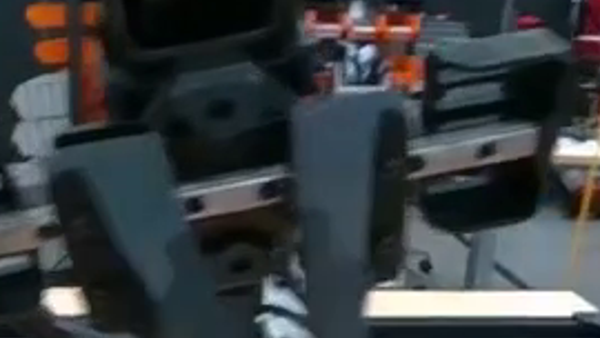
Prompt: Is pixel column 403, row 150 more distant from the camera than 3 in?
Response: yes

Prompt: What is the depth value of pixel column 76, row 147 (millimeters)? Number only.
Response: 164

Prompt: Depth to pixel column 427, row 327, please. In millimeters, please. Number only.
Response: 636

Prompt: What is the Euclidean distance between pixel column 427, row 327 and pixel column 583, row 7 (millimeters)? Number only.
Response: 4520

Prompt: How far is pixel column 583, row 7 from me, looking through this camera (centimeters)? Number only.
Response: 471.8

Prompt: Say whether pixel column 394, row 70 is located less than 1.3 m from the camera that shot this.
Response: no

